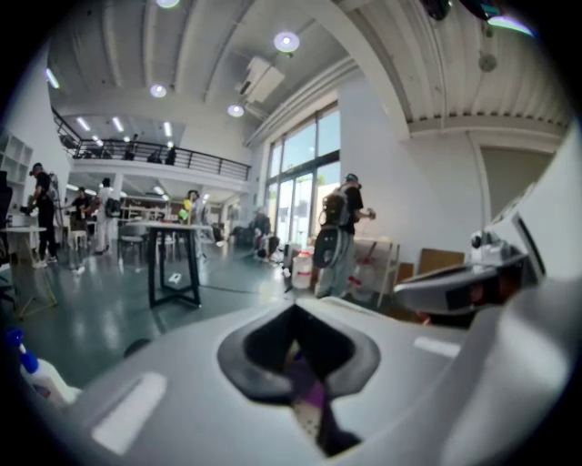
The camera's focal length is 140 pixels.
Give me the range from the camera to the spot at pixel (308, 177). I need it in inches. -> It's about 137.3 in away.
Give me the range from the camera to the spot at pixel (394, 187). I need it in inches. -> It's about 67.4 in away.
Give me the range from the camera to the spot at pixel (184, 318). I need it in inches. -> It's about 33.1 in away.
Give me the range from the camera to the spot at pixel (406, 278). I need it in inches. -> It's about 60.0 in away.
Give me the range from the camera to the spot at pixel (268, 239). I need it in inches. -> It's about 115.9 in away.
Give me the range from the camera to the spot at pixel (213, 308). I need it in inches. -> It's about 42.8 in away.
